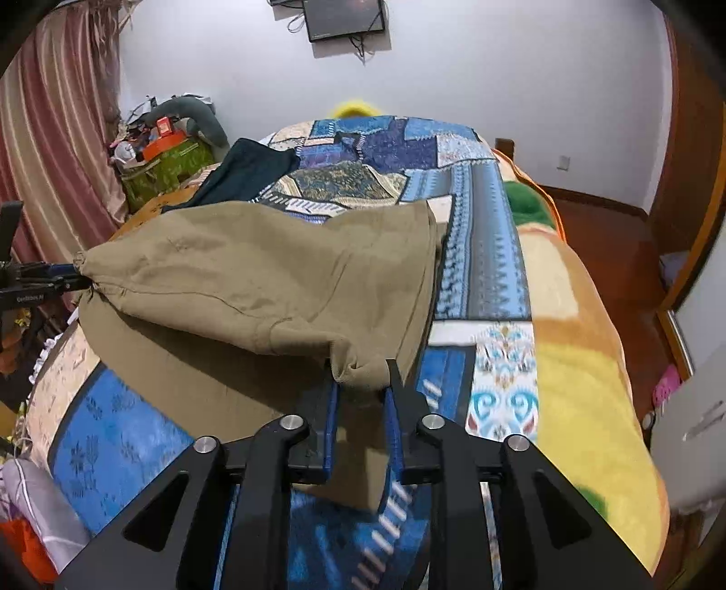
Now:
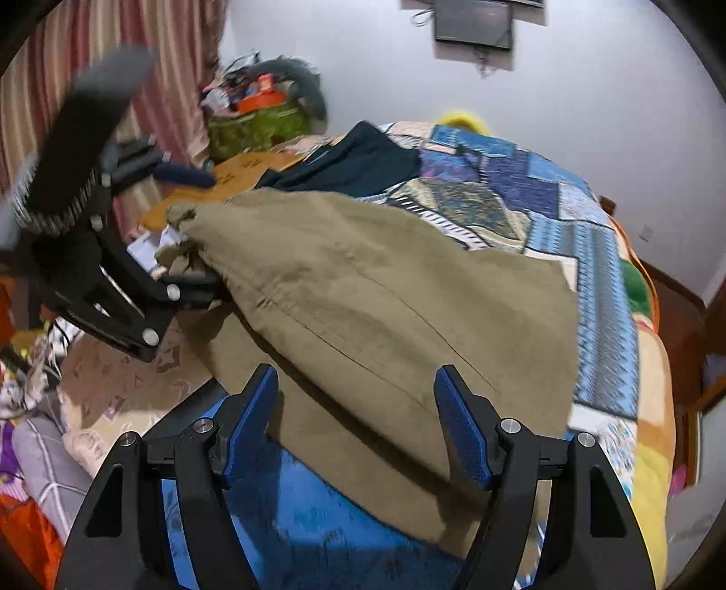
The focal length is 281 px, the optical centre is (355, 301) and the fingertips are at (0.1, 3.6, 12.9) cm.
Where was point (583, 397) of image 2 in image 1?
[453, 313]
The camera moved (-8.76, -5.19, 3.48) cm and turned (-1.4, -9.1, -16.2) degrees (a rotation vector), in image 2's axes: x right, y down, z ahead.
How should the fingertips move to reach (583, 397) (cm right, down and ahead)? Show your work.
Same point in image 1: (453, 313)
Lens distortion: too large to triangulate
Depth: about 17.3 cm
Right of the camera: about 19.9 cm
Down from the camera: about 8.4 cm
From the fingertips = (right, down, depth) - fingertips = (19.9, 8.4, 17.3) - (0.1, 3.6, 12.9) = (19.8, 4.8, 4.4) cm
Would the fingertips close on that exact spot? no
